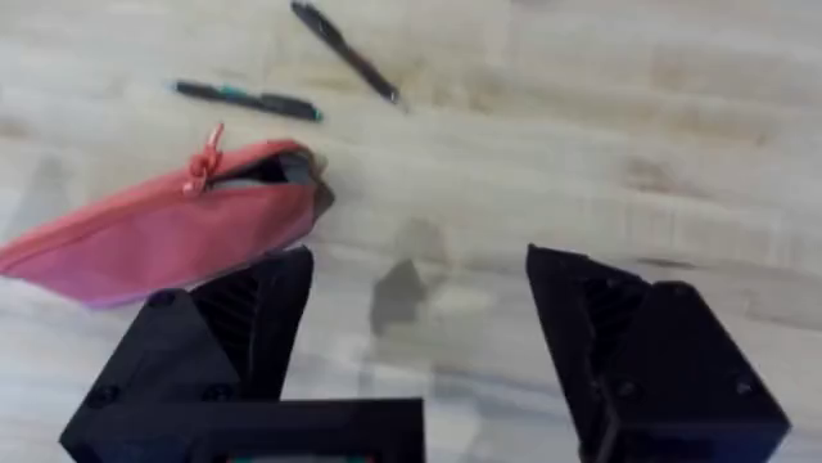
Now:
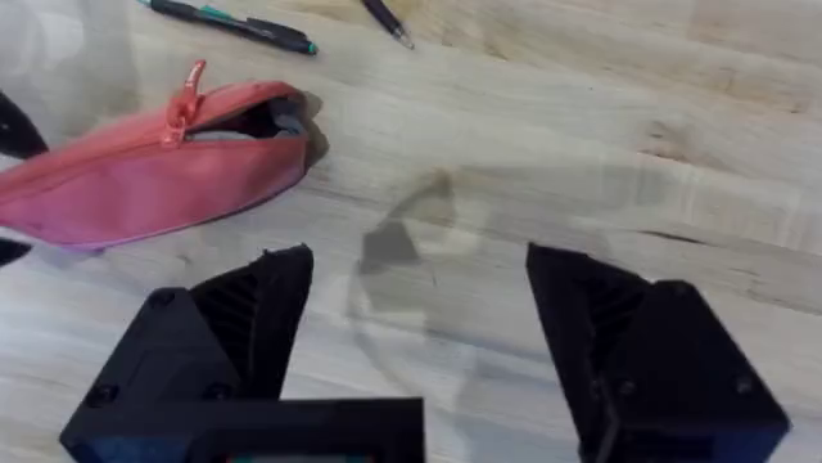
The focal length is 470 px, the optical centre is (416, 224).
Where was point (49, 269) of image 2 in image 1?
[68, 331]
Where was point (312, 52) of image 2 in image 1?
[318, 118]
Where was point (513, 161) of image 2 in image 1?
[506, 202]
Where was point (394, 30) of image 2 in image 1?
[390, 95]
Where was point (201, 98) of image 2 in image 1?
[220, 153]
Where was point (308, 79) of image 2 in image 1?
[315, 141]
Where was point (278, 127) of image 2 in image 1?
[288, 179]
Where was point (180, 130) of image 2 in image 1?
[201, 179]
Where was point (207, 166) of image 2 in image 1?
[225, 213]
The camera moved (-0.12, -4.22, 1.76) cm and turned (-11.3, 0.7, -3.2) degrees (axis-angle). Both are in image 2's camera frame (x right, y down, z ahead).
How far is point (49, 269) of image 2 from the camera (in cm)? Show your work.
In image 1: (68, 331)
Lens distortion: small
With the camera's turn undone = (68, 331) rotated by (11.3, -0.7, 3.2) degrees = (64, 218)
Parallax in y = 218 - 269 = -51 px
Pixels from centre = 218 - 224 = -6 px
Depth = (focal length * move down - pixels from centre * move ahead) / parallax = (470 * (-4.22) - (-6) * 1.76) / (-51) = (-1983.4 - (-10.56)) / (-51) = -1972.84 / (-51) = 38.7 cm
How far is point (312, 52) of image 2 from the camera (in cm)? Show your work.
In image 1: (318, 118)
Lens distortion: small
With the camera's turn undone = (318, 118) rotated by (11.3, -0.7, 3.2) degrees = (314, 8)
Parallax in y = 8 - 52 = -44 px
Pixels from centre = 8 - 224 = -216 px
Depth = (focal length * move down - pixels from centre * move ahead) / parallax = (470 * (-4.22) - (-216) * 1.76) / (-44) = (-1983.4 - (-380.16)) / (-44) = -1603.24 / (-44) = 36.4 cm
